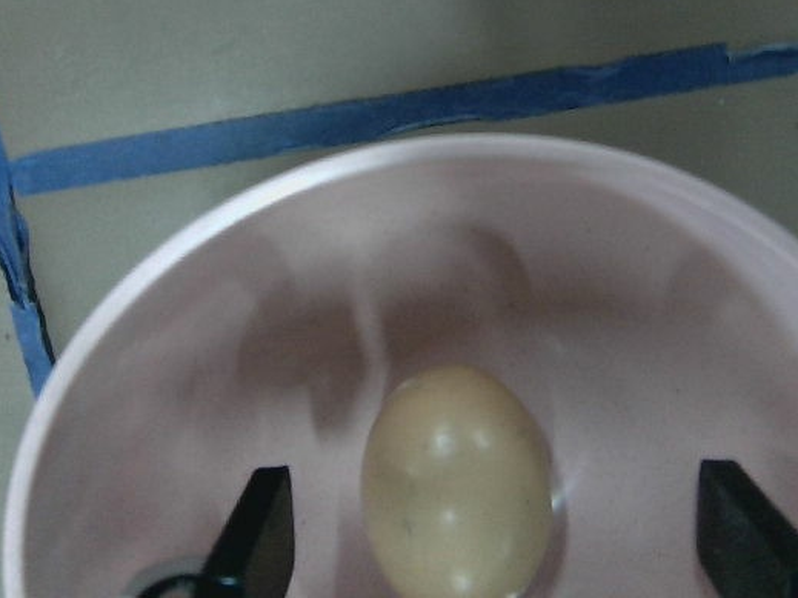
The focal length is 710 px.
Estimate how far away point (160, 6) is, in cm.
16.0
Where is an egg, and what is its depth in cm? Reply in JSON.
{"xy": [455, 460], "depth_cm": 14.6}
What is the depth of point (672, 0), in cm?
16.3
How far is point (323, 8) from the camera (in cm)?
16.1
